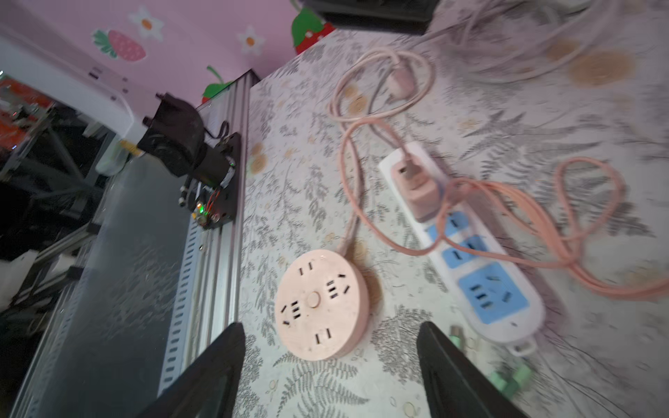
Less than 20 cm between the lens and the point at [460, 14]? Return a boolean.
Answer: false
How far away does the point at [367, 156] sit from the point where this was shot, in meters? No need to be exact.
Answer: It's 0.32 m away.
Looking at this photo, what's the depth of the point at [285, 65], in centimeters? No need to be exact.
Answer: The point at [285, 65] sits about 55 cm away.
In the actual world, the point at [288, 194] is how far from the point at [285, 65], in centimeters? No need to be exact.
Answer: I get 34 cm.
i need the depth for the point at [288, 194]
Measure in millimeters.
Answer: About 365 mm from the camera.
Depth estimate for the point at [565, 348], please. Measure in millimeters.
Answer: That's 169 mm.
